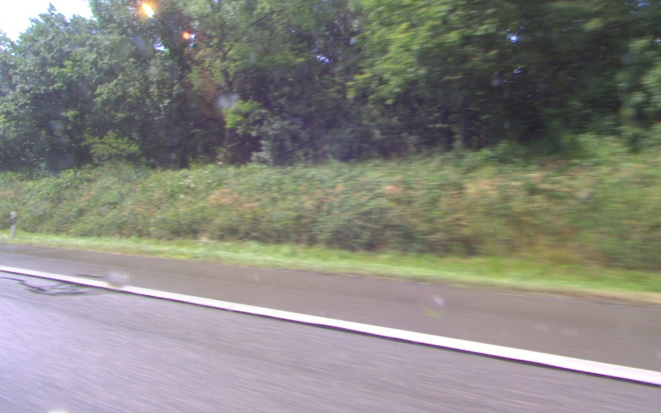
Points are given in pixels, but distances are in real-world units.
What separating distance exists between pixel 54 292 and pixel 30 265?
143 inches

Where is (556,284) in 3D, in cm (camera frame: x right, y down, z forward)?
(378, 124, 752)

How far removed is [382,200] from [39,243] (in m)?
11.7

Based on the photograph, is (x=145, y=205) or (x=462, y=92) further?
(x=145, y=205)

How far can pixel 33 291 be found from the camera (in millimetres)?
7632

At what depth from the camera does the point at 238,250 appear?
13638 mm

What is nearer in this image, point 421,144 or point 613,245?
point 613,245

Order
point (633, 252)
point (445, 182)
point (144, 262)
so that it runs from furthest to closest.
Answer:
point (445, 182) > point (144, 262) > point (633, 252)

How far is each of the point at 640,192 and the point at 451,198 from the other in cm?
420

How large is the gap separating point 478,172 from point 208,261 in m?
7.59

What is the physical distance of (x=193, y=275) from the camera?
9005 mm

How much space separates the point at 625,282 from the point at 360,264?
5.10 meters

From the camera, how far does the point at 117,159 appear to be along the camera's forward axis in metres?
26.3

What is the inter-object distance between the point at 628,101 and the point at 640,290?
21.1 feet

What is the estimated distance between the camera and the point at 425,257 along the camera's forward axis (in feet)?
36.0

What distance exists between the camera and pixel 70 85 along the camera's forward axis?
27784mm

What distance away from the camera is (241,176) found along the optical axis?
1806cm

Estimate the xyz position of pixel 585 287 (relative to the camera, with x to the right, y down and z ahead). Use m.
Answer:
(4.48, 1.37, 7.95)

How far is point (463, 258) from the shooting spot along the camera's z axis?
10.7 meters

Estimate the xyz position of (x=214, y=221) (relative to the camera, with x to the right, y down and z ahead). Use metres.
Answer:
(-3.96, 0.47, 15.54)

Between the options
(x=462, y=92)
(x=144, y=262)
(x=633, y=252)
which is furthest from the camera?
(x=462, y=92)

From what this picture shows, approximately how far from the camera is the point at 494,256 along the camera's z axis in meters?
10.3

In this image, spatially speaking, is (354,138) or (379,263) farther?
(354,138)
